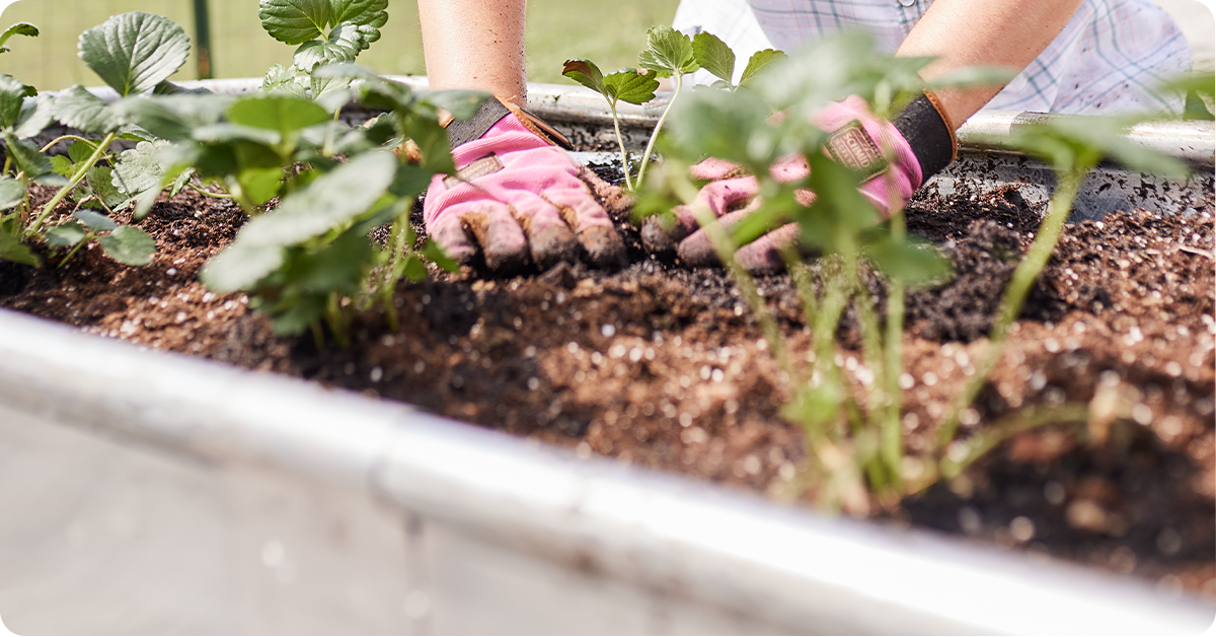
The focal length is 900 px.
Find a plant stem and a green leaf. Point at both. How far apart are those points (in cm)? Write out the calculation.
Plant stem: at (894, 364), depth ≈ 33.2 cm
Green leaf: at (300, 219), depth ≈ 32.7 cm
Gap across the image ≈ 22.4 cm
Depth gap = 33.2 − 32.7 = 0.5 cm
Straight-line distance = √(gap across the image² + depth gap²) = √(22.4² + 0.5²) = 22.4 cm
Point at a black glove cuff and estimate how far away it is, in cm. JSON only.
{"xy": [495, 117], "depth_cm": 63.0}
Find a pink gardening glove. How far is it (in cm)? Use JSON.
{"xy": [788, 169], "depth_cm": 58.8}
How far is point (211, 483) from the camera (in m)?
0.314
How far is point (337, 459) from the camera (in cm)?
28.2
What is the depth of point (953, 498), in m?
0.299
